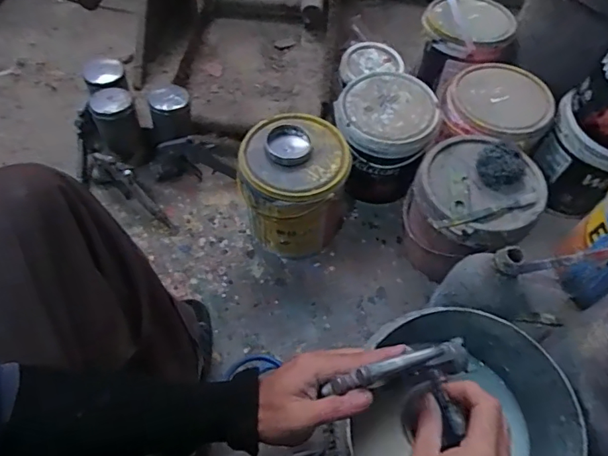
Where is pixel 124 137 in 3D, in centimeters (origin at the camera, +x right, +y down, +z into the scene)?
(-37.4, -18.7, 98.0)

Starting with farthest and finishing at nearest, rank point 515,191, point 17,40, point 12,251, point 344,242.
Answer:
1. point 17,40
2. point 344,242
3. point 515,191
4. point 12,251

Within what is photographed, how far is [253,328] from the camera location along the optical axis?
33.77 inches

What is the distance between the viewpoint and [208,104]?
1129 mm

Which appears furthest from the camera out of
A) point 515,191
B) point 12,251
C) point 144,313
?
point 515,191

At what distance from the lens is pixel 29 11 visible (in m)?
1.339

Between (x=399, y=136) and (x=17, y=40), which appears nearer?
(x=399, y=136)

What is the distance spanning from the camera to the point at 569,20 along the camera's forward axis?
0.882 m

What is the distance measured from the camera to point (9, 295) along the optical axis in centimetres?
43.2

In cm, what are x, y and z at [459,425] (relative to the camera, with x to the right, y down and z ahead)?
(12.6, 16.1, 39.2)

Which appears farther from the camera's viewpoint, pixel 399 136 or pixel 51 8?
pixel 51 8

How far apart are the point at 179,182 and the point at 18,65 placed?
570 millimetres

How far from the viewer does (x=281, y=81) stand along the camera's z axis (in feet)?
3.854

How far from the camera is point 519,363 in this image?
2.009ft

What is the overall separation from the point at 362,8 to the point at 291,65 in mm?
335

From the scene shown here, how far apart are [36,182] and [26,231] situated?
2.14 inches

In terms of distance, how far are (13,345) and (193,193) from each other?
0.608m

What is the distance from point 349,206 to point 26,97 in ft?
2.664

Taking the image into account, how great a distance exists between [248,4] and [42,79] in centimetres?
57.9

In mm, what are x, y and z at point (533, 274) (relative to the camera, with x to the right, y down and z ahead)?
(428, 88, 901)

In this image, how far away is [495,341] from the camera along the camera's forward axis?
61.9 centimetres

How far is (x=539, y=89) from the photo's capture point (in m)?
0.895
